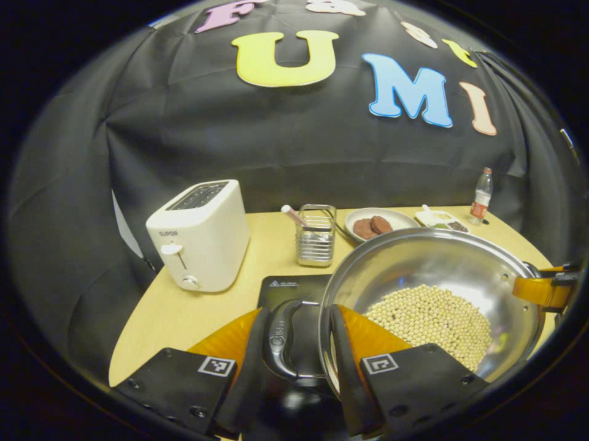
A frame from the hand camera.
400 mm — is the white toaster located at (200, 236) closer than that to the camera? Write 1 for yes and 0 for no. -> 1
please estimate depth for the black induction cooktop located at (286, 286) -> I'd estimate 288 mm.
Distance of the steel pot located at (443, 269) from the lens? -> It's roughly 218 mm from the lens.
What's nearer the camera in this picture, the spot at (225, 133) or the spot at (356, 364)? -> The spot at (356, 364), I think.
